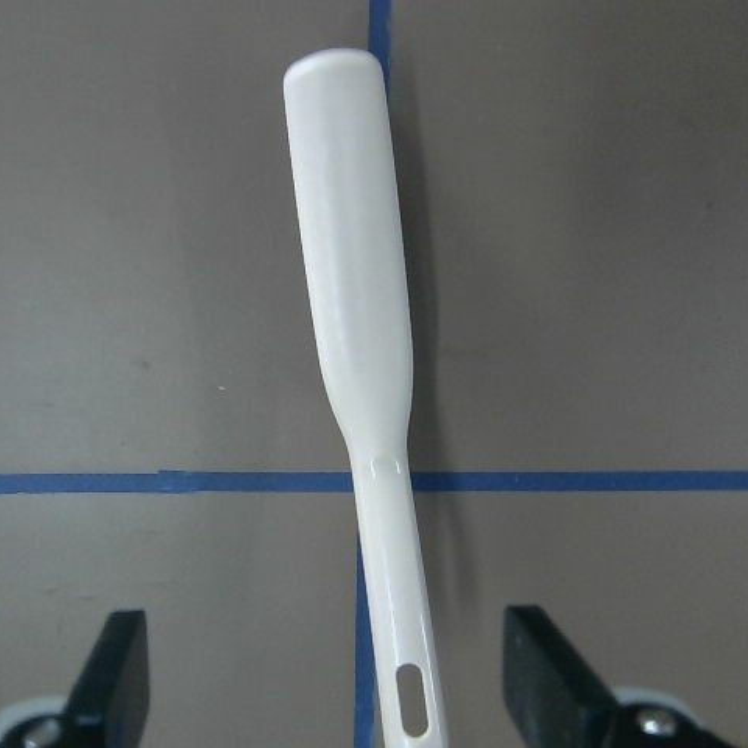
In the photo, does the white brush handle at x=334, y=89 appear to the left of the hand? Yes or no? no
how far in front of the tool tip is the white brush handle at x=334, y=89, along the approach about 0.124 meters
